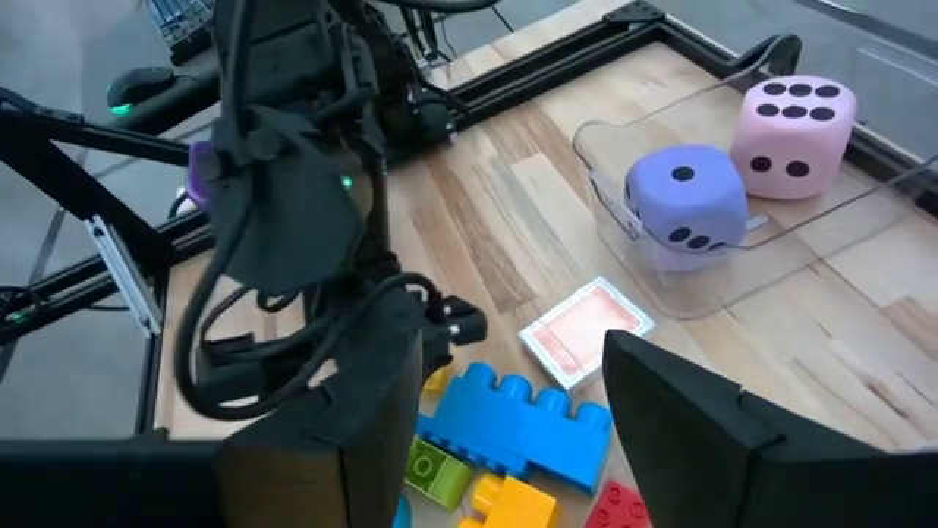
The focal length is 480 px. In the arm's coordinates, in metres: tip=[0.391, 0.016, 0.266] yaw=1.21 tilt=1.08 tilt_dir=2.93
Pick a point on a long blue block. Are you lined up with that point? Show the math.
Long blue block: at (509, 433)
Where the gripper would land, going straight down: below the picture
Offset right in the picture ≈ -0.051 m
Offset up in the picture ≈ 0.073 m
Picture right, in the arm's axes = (cos(yaw), sin(yaw)) = (cos(1.21), sin(1.21)) = (0.353, 0.936)
Picture up, in the arm's axes = (-sin(yaw), cos(yaw)) = (-0.936, 0.353)
Move = offset right × picture right + offset up × picture up = -0.051 × (0.353, 0.936) + 0.073 × (-0.936, 0.353) = (-0.086, -0.022) m
Goal = tip + move = (0.391, 0.016) + (-0.086, -0.022) = (0.305, -0.006) m
Distance to move = √((-0.086)² + (-0.022)²) = 0.089 m
Lined up (within 0.02 m)? 0.089 ≥ 0.02, so no
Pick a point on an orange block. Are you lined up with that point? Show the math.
Orange block: at (513, 505)
Where the gripper would land, going straight down: below the picture
Offset right in the picture ≈ -0.050 m
Offset up in the picture ≈ 0.025 m
Picture right, in the arm's axes = (cos(yaw), sin(yaw)) = (cos(1.21), sin(1.21)) = (0.353, 0.936)
Picture up, in the arm's axes = (-sin(yaw), cos(yaw)) = (-0.936, 0.353)
Move = offset right × picture right + offset up × picture up = -0.050 × (0.353, 0.936) + 0.025 × (-0.936, 0.353) = (-0.041, -0.038) m
Goal = tip + move = (0.391, 0.016) + (-0.041, -0.038) = (0.350, -0.022) m
Distance to move = √((-0.041)² + (-0.038)²) = 0.056 m
Lined up (within 0.02 m)? 0.056 ≥ 0.02, so no
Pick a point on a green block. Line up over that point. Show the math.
Green block: at (437, 477)
Where the gripper would land, going straight down: below the picture
Offset right in the picture ≈ -0.107 m
Offset up in the picture ≈ 0.048 m
Picture right, in the arm's axes = (cos(yaw), sin(yaw)) = (cos(1.21), sin(1.21)) = (0.353, 0.936)
Picture up, in the arm's axes = (-sin(yaw), cos(yaw)) = (-0.936, 0.353)
Move = offset right × picture right + offset up × picture up = -0.107 × (0.353, 0.936) + 0.048 × (-0.936, 0.353) = (-0.083, -0.083) m
Goal = tip + move = (0.391, 0.016) + (-0.083, -0.083) = (0.308, -0.067) m
Distance to move = √((-0.083)² + (-0.083)²) = 0.117 m
Lined up to begin with (within 0.02 m)? 0.117 ≥ 0.02, so no
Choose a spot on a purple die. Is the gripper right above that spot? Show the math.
Purple die: at (685, 191)
Where the gripper would land, going straight down: below the picture
Offset right in the picture ≈ 0.109 m
Offset up in the picture ≈ 0.224 m
Picture right, in the arm's axes = (cos(yaw), sin(yaw)) = (cos(1.21), sin(1.21)) = (0.353, 0.936)
Picture up, in the arm's axes = (-sin(yaw), cos(yaw)) = (-0.936, 0.353)
Move = offset right × picture right + offset up × picture up = 0.109 × (0.353, 0.936) + 0.224 × (-0.936, 0.353) = (-0.171, 0.181) m
Goal = tip + move = (0.391, 0.016) + (-0.171, 0.181) = (0.220, 0.197) m
Distance to move = √((-0.171)² + 0.181²) = 0.249 m
Lined up (within 0.02 m)? 0.249 ≥ 0.02, so no
